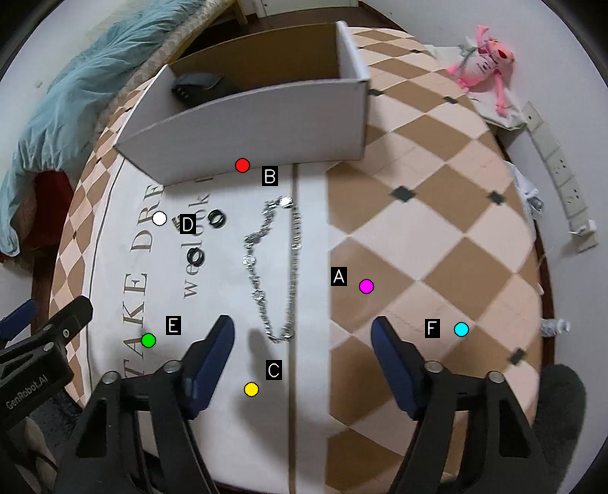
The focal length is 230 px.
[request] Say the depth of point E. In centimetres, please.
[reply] 14.7
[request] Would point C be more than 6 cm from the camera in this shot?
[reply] yes
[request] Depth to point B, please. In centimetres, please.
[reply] 16.5
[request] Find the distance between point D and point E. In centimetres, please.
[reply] 10.2
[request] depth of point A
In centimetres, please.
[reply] 13.4
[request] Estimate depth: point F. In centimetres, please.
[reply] 11.6
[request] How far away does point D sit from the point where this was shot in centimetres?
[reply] 17.3
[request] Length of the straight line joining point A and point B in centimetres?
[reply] 12.5
